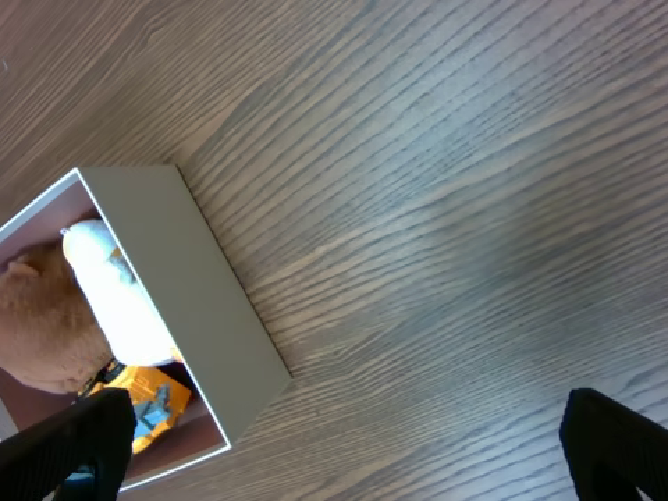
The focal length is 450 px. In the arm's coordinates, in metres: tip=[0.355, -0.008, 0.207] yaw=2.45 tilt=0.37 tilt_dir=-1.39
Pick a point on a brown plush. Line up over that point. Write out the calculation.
Brown plush: at (43, 340)
Where the gripper would land: (436, 241)
Gap right in the image ≈ -0.264 m
Gap up in the image ≈ -0.075 m
Image right, in the arm's axes = (cos(yaw), sin(yaw)) = (cos(2.45), sin(2.45)) = (-0.770, 0.638)
Image up, in the arm's axes = (-sin(yaw), cos(yaw)) = (-0.638, -0.770)
Move = gap right × image right + gap up × image up = -0.264 × (-0.770, 0.638) + (-0.075) × (-0.638, -0.770) = (0.251, -0.111) m
Target = tip + move = (0.355, -0.008) + (0.251, -0.111) = (0.606, -0.119) m
Distance to move = √(0.251² + (-0.111)²) = 0.274 m
Lined up before the move (within 0.02 m)? 0.274 ≥ 0.02, so no
